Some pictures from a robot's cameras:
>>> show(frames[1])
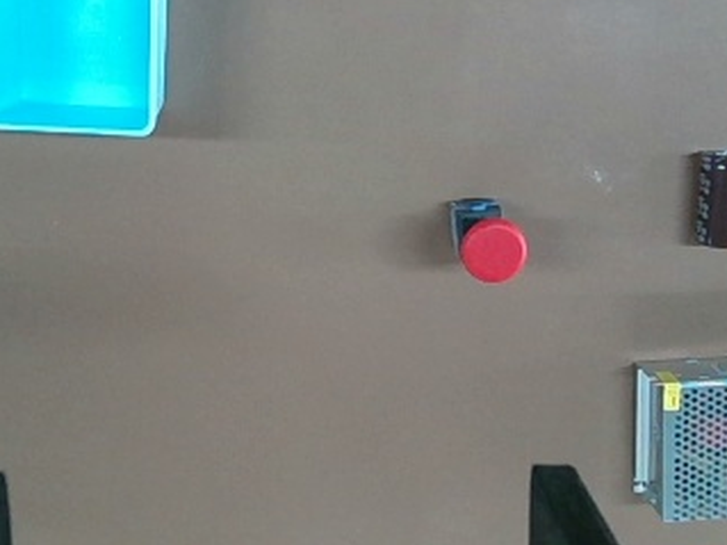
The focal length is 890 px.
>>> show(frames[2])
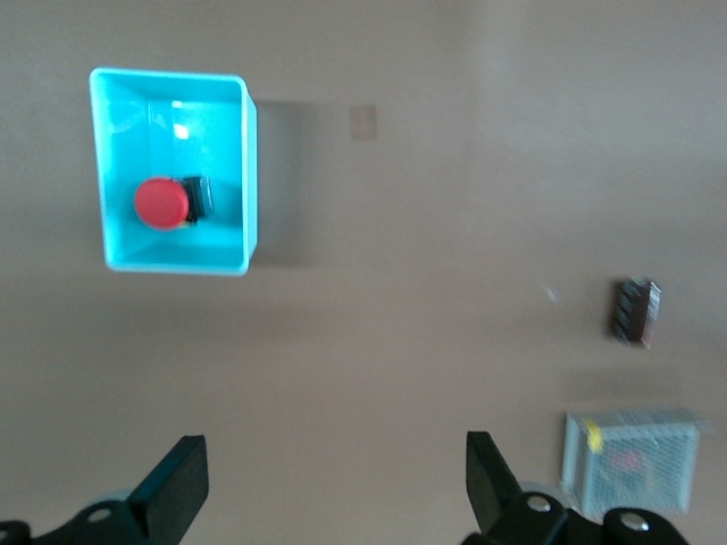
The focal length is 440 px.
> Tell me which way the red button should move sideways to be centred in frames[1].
left
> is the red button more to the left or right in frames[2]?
left
